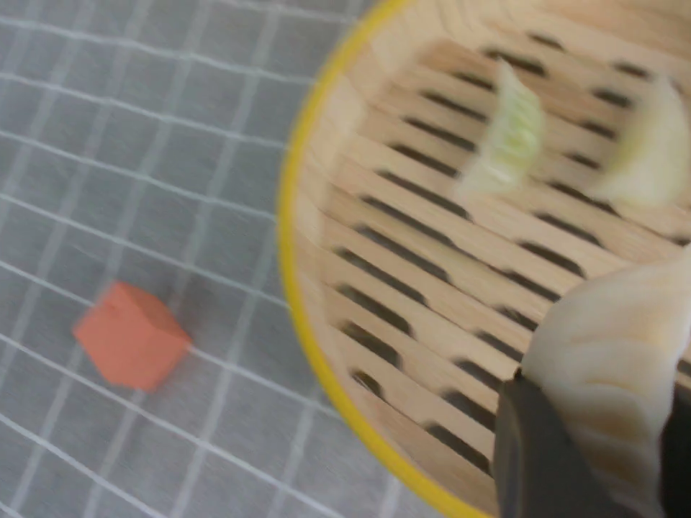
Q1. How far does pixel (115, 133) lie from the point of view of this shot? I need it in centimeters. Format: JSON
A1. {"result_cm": 40.7}

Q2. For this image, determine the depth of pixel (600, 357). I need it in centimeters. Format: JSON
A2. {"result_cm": 11.6}

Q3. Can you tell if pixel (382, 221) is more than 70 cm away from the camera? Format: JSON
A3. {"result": false}

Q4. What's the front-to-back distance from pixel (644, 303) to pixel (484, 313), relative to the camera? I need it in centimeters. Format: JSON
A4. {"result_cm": 15.8}

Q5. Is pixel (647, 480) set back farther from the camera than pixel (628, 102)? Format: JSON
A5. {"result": false}

